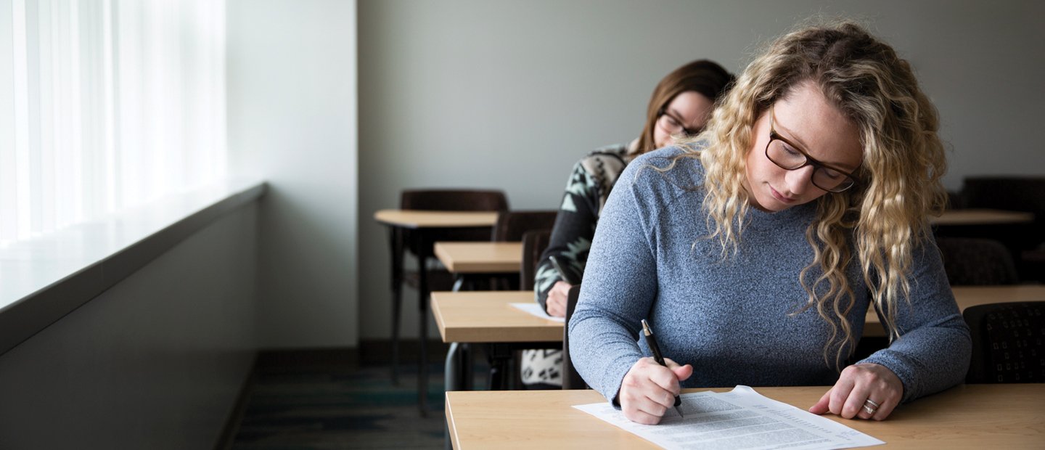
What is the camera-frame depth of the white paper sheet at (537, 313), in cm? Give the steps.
Edge pixels: (511, 302), (564, 322)
Real size across the view ≈ 13.6 cm
Size in pixels = √((564 − 511)² + (322 − 302)²) = 57 px
Focal length ≈ 920 px
Depth = focal length × real size / size in pixels = 920 × 13.6 / 57 = 219.5 cm
